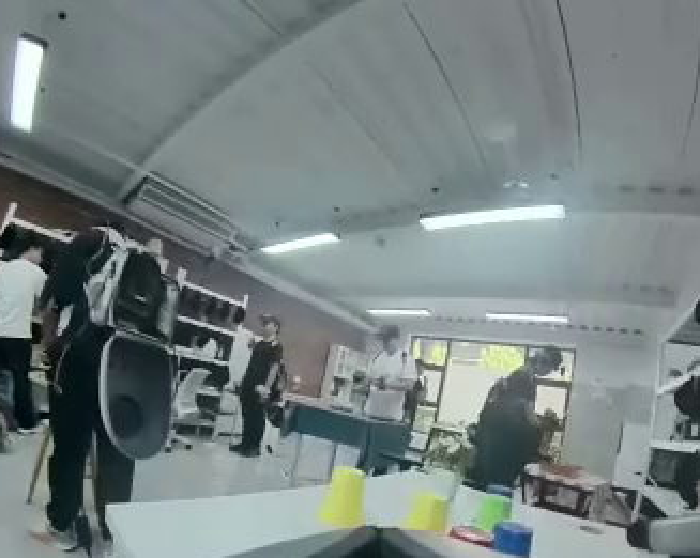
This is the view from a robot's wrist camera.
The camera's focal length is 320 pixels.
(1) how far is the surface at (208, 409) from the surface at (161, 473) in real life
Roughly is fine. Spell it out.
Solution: one hundred sixty-seven centimetres
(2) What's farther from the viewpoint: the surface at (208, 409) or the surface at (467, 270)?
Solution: the surface at (467, 270)
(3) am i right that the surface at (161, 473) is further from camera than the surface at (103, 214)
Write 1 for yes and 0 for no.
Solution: 0
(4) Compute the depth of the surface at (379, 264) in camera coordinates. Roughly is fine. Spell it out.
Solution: four hundred eighty-two centimetres
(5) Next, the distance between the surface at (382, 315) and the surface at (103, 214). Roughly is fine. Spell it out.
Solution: four hundred twenty-one centimetres
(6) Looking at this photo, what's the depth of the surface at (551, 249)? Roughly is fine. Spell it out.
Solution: three hundred twenty-nine centimetres
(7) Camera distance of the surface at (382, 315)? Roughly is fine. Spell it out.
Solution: five hundred thirty centimetres
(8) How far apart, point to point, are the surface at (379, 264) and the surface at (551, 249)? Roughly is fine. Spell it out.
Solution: two hundred thirty-three centimetres
